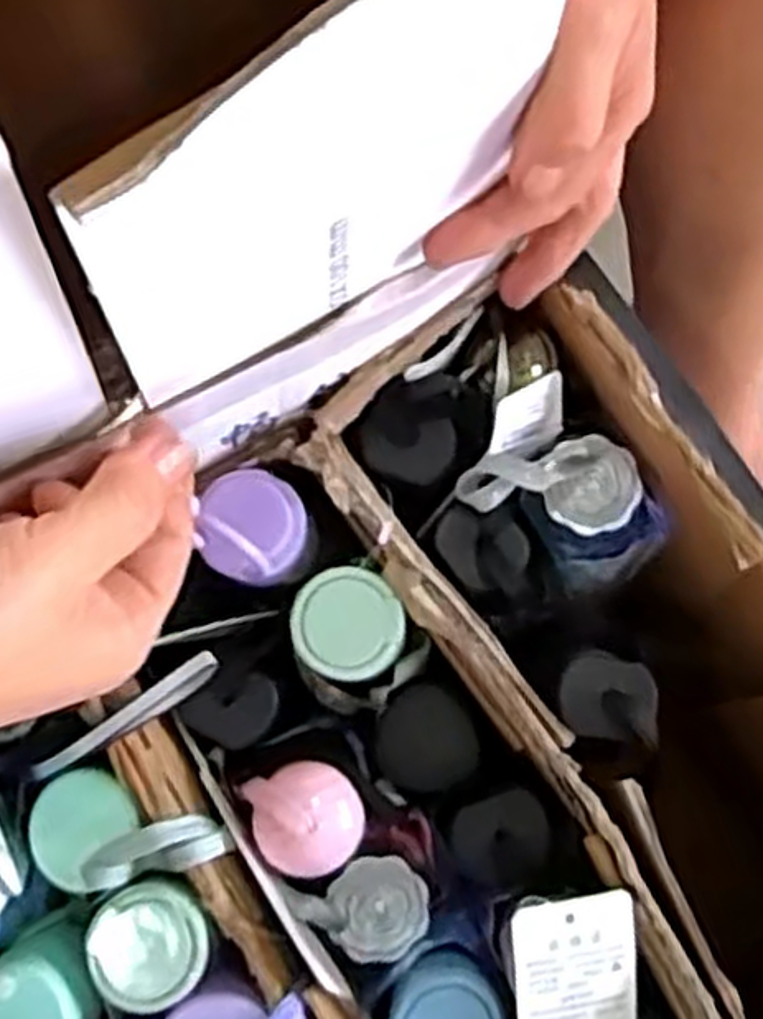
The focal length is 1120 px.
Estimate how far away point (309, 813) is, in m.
0.380
